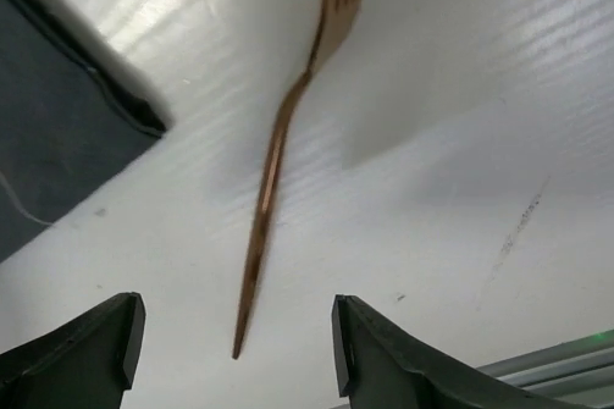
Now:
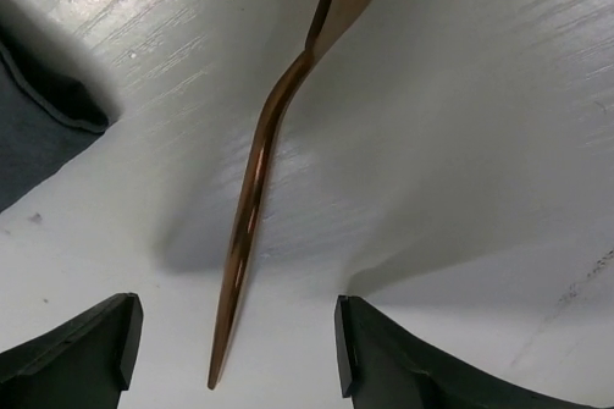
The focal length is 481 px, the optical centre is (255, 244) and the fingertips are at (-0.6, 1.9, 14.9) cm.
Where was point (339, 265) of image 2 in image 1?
[338, 233]
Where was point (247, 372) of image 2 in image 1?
[266, 339]
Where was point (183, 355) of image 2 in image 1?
[211, 329]
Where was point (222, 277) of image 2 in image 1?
[246, 253]
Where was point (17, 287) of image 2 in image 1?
[78, 274]
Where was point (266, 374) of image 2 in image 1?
[282, 340]
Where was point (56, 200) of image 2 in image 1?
[119, 196]
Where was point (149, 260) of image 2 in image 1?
[187, 243]
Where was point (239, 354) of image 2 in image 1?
[259, 324]
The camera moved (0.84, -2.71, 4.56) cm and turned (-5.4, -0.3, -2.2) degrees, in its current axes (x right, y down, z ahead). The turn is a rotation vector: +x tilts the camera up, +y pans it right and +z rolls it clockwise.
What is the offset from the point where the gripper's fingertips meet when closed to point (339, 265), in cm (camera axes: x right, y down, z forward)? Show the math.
Same point in image 1: (338, 233)
Lens distortion: small
Without the rotation = (338, 233) rotated by (5.4, 0.3, 2.2) degrees = (342, 191)
Shift in y = 191 - 265 = -74 px
Pixels from centre = 191 - 244 = -53 px
Depth = (focal length × move down - pixels from centre × move ahead) / shift = (481 × (-2.71) - (-53) × 4.56) / (-74) = (-1303.51 - (-241.68)) / (-74) = -1061.83 / (-74) = 14.3 cm
Right of the camera = (x - centre x) × depth / focal length = (339 - 255) × 14.3 / 481 = 2.5 cm
Down from the camera = (y - centre y) × depth / focal length = (265 - 244) × 14.3 / 481 = 0.6 cm
Offset = (right, down, depth) - fingertips = (2.5, 0.6, 14.3) - (-0.6, 1.9, 14.9) = (3.1, -1.3, -0.6) cm
If I closed now, would that point be between the fingertips? maybe
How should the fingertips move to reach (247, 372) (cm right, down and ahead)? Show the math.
Same point in image 1: (266, 339)
Lens distortion: small
Without the rotation = (266, 339) rotated by (5.4, 0.3, 2.2) degrees = (266, 293)
Shift in y = 293 - 372 = -79 px
Pixels from centre = 293 - 244 = 49 px
Depth = (focal length × move down - pixels from centre × move ahead) / shift = (481 × (-2.71) - 49 × 4.56) / (-79) = (-1303.51 - 223.44) / (-79) = -1526.95 / (-79) = 19.3 cm
Right of the camera = (x - centre x) × depth / focal length = (247 - 255) × 19.3 / 481 = -0.3 cm
Down from the camera = (y - centre y) × depth / focal length = (372 - 244) × 19.3 / 481 = 5.1 cm
Offset = (right, down, depth) - fingertips = (-0.3, 5.1, 19.3) - (-0.6, 1.9, 14.9) = (0.3, 3.2, 4.4) cm
If I closed now, would that point be between the fingertips? no
